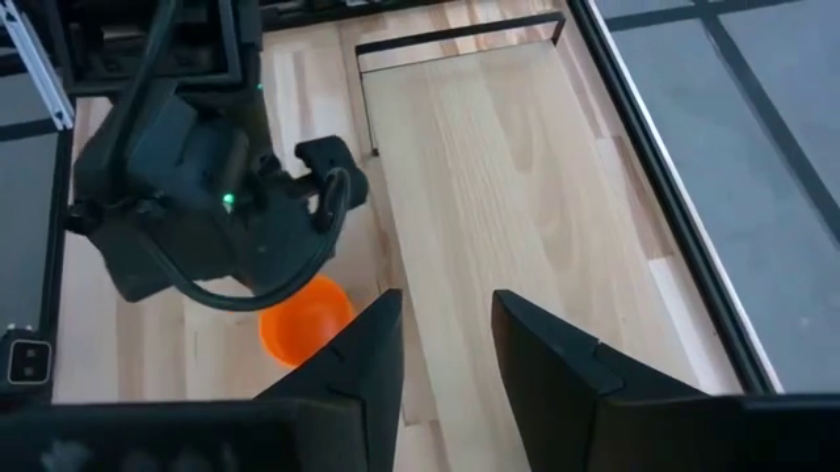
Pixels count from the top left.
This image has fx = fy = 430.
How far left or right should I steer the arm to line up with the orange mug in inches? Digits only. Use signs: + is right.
-5.4
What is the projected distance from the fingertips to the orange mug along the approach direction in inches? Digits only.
12.0
